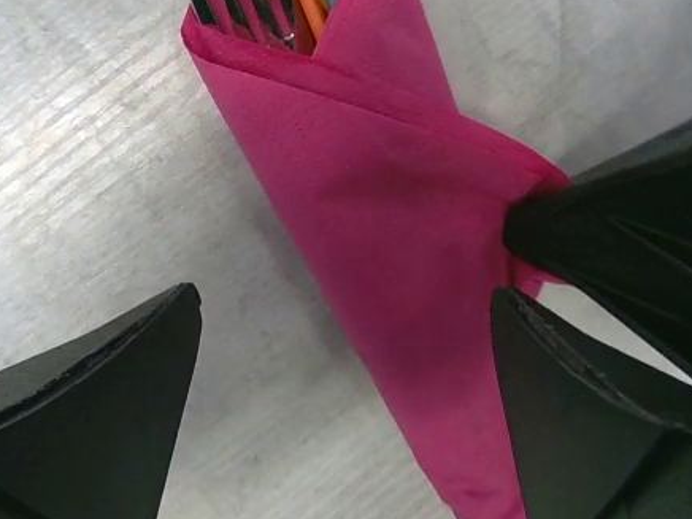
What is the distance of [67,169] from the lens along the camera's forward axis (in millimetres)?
165

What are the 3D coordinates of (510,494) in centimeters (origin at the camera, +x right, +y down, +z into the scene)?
(5.1, 7.2, 19.4)

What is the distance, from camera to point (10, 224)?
0.542ft

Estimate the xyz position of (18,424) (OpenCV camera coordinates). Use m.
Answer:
(-0.039, 0.020, 0.076)

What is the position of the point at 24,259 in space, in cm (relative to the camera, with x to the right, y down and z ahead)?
(-8.5, 0.0, 16.8)

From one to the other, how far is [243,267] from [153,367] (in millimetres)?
61

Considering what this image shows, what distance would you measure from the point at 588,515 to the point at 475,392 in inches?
4.01

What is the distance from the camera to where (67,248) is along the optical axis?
0.169 meters

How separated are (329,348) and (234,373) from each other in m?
0.029

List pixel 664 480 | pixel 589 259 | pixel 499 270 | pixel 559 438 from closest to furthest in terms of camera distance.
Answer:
pixel 664 480, pixel 559 438, pixel 589 259, pixel 499 270

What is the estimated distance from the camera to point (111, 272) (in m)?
0.173

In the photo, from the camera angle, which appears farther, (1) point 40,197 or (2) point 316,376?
(2) point 316,376

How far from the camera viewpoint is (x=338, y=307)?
0.174 meters

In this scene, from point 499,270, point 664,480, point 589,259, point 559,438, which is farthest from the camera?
point 499,270

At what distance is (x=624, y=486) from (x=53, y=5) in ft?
0.531

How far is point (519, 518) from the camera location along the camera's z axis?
0.195 meters

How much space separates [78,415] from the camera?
0.299 feet

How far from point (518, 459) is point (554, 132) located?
0.340 ft

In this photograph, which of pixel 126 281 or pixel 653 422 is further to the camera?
pixel 126 281

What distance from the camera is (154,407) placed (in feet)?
0.399

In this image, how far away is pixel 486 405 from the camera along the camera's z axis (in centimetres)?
18.9

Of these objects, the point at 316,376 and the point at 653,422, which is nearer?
the point at 653,422
